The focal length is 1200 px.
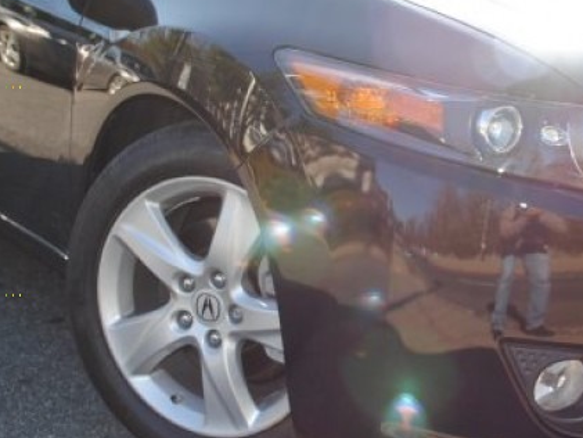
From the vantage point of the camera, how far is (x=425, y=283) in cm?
210

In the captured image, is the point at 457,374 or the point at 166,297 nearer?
the point at 457,374

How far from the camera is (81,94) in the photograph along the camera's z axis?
9.72 ft

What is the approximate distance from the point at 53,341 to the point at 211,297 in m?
1.11

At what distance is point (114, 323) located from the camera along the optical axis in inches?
109

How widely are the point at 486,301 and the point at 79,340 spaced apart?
1.13m

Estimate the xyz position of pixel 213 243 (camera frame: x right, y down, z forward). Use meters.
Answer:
(-0.16, 0.05, 2.55)

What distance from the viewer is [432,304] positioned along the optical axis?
210 centimetres

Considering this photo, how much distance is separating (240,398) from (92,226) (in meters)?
0.55

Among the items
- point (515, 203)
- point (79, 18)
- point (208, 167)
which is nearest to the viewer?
point (515, 203)

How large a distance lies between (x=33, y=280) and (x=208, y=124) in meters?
1.75

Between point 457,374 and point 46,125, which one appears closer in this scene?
point 457,374

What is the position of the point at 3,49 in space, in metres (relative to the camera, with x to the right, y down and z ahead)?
(-0.77, -0.46, 3.35)

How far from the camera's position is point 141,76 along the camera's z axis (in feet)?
8.92

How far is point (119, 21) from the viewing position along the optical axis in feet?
9.30

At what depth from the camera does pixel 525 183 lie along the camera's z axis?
205 cm

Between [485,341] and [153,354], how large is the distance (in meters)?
0.90

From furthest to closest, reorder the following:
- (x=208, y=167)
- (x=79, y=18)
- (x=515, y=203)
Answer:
1. (x=79, y=18)
2. (x=208, y=167)
3. (x=515, y=203)

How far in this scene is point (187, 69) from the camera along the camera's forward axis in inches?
101

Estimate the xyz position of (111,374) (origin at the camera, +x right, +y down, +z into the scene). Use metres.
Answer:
(-0.39, 0.34, 2.77)

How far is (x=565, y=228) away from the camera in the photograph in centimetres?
203

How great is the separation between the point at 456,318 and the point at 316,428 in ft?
1.25

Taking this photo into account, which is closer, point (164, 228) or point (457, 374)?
point (457, 374)
